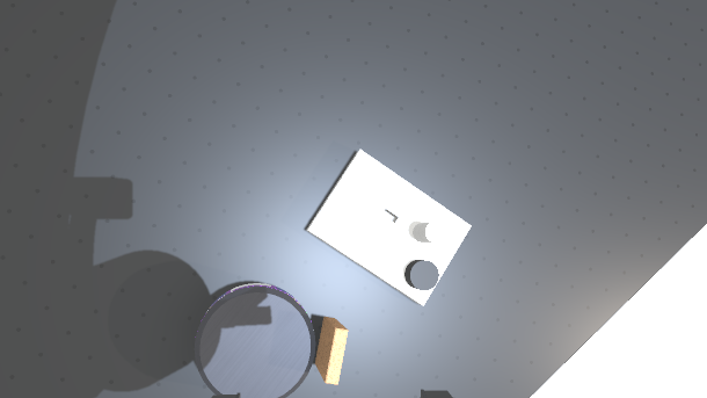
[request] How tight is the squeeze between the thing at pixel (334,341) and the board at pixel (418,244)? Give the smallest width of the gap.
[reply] around 4.6 cm
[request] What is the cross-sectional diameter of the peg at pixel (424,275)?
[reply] around 2.3 cm
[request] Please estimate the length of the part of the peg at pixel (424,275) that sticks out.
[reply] around 1.4 cm
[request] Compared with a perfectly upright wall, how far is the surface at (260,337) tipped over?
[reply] around 90°
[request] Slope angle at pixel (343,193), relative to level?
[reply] around 0°
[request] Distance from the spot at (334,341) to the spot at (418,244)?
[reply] around 10.9 cm
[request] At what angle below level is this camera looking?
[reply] around 77°
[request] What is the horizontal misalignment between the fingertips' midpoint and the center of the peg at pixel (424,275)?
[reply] around 11.0 cm
